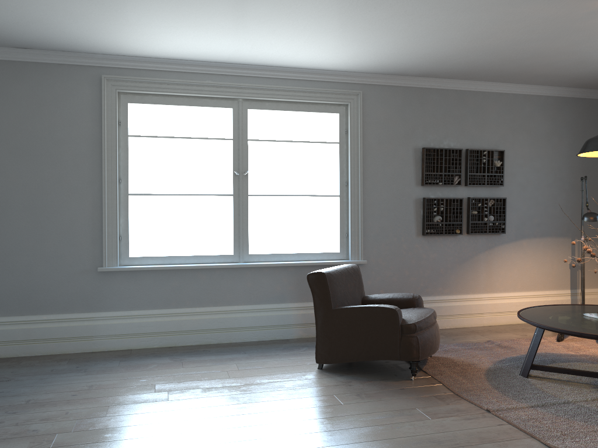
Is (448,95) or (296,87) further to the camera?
(448,95)

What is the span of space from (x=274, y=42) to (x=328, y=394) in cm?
291

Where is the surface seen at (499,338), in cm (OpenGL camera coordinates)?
(201, -119, -520)

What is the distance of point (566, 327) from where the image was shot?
340 centimetres

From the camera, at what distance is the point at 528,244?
602 centimetres

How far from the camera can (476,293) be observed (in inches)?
230

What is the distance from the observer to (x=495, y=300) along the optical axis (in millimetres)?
5878

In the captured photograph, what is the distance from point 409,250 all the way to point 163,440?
11.5 feet

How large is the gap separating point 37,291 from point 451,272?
4210 millimetres

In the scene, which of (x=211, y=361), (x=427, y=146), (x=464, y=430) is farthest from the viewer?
(x=427, y=146)

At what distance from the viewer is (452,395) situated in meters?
3.54

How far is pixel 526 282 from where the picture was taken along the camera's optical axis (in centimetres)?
601

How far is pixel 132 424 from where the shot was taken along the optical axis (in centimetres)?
306

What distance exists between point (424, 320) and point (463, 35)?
2375mm

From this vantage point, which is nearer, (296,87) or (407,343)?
(407,343)

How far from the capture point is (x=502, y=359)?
14.3 ft

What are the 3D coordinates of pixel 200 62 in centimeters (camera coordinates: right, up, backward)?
(-95, 152, -497)

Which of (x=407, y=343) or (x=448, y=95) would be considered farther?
(x=448, y=95)

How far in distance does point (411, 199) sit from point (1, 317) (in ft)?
13.6

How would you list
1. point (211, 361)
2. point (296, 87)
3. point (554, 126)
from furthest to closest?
point (554, 126), point (296, 87), point (211, 361)

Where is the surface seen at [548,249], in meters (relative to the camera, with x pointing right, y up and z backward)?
(2.93, -0.34, -6.09)

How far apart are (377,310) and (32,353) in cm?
311

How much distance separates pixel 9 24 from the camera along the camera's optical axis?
13.2 feet
